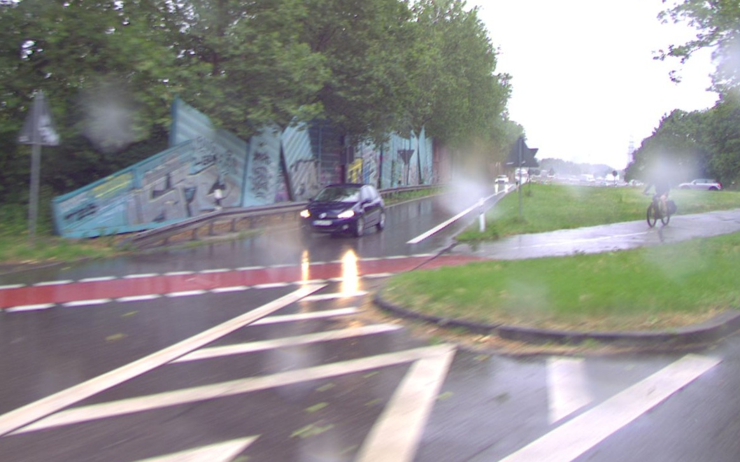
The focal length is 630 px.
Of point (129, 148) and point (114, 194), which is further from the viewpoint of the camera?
point (129, 148)

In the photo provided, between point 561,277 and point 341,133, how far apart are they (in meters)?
22.1

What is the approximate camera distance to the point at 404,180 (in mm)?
48335

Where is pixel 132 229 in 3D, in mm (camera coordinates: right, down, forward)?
(-5976, -11, 15383)

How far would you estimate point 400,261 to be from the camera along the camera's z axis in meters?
12.5

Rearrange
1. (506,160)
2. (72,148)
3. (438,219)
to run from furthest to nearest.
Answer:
(438,219), (506,160), (72,148)

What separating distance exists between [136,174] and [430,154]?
45.4m

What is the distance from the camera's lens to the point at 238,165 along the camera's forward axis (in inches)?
843

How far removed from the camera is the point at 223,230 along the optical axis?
1855 centimetres

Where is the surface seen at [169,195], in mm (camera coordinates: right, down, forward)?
(-5560, -910, 16932)

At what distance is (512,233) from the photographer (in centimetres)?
1919

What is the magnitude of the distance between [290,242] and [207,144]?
483cm

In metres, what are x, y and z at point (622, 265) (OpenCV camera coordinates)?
(3.91, 0.48, 10.74)

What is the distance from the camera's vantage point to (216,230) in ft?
60.7

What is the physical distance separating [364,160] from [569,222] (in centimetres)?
1639

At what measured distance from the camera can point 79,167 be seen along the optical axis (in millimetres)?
16330

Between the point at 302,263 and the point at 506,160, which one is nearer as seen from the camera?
the point at 302,263

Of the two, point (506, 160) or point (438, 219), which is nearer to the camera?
point (506, 160)

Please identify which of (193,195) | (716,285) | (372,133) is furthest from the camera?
(372,133)

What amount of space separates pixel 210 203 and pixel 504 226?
8965mm

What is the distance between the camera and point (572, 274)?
9.10 m

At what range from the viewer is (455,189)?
5747cm

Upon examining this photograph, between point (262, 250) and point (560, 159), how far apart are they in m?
10.7
